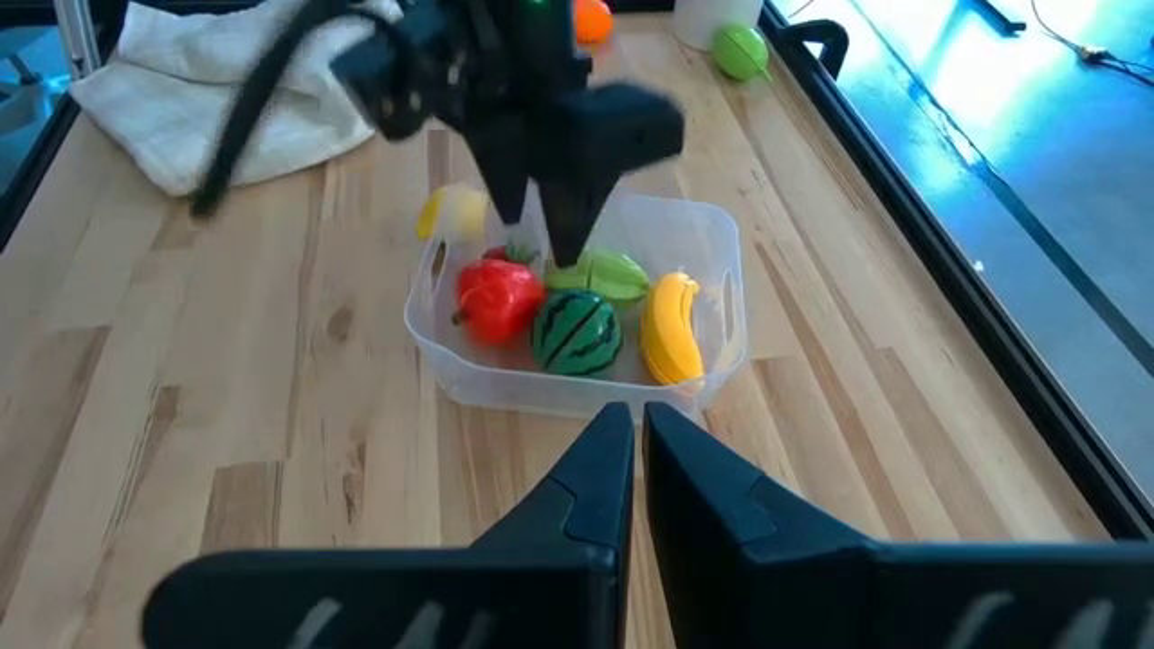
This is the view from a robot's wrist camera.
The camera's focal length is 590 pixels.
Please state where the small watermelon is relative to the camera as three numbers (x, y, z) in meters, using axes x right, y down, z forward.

[-0.010, 0.009, 0.379]

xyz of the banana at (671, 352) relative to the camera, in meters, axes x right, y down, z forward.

[0.054, 0.017, 0.386]

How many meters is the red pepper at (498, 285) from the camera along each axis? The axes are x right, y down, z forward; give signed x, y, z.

[-0.059, -0.026, 0.385]

